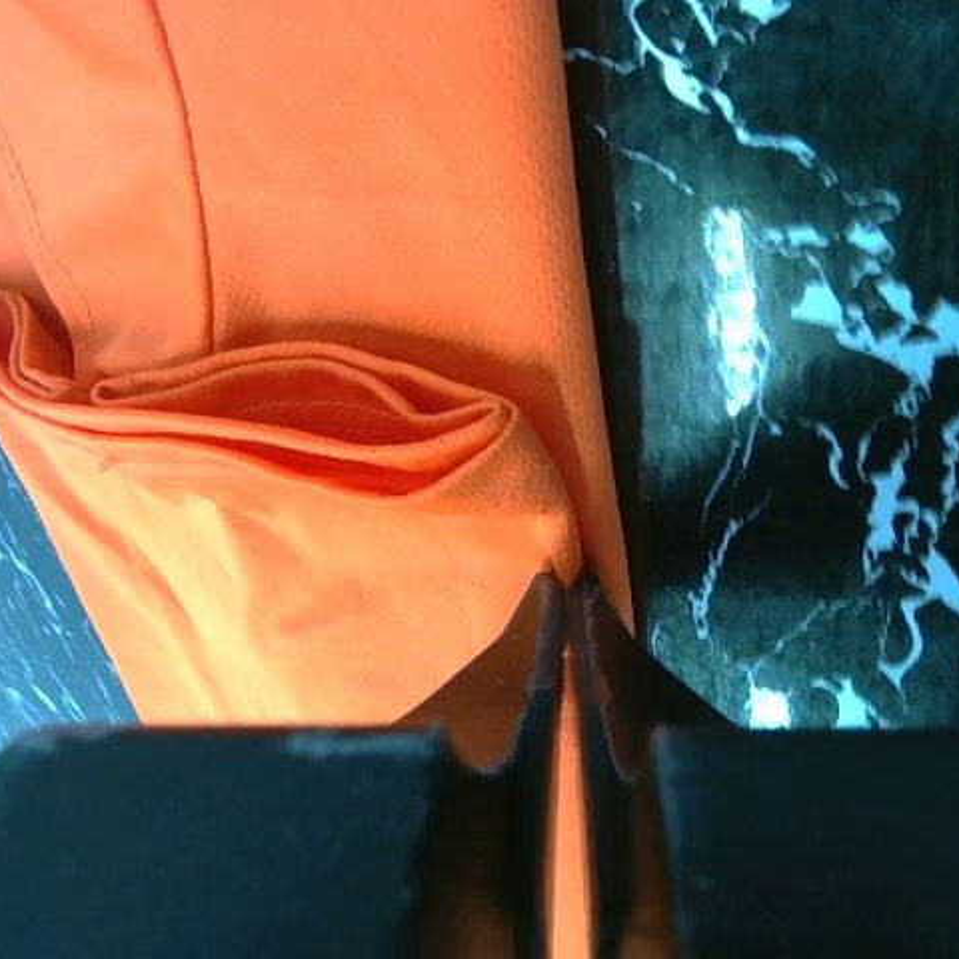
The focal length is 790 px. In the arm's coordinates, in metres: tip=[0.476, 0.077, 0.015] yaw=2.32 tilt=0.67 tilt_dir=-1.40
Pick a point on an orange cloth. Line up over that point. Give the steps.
Orange cloth: pixel (280, 360)
Spot straight below the gripper: (582, 575)
Offset right in the image ≈ -0.071 m
Offset up in the image ≈ 0.032 m
Image right, in the arm's axes = (cos(yaw), sin(yaw)) = (cos(2.32), sin(2.32)) = (-0.681, 0.732)
Image up, in the arm's axes = (-sin(yaw), cos(yaw)) = (-0.732, -0.681)
Move = offset right · image right + offset up · image up = -0.071 · (-0.681, 0.732) + 0.032 · (-0.732, -0.681) = (0.025, -0.074) m
Goal = tip + move = (0.476, 0.077) + (0.025, -0.074) = (0.501, 0.003) m
Distance to move = √(0.025² + (-0.074)²) = 0.078 m
Lined up to begin with (within 0.02 m)? 0.078 ≥ 0.02, so no
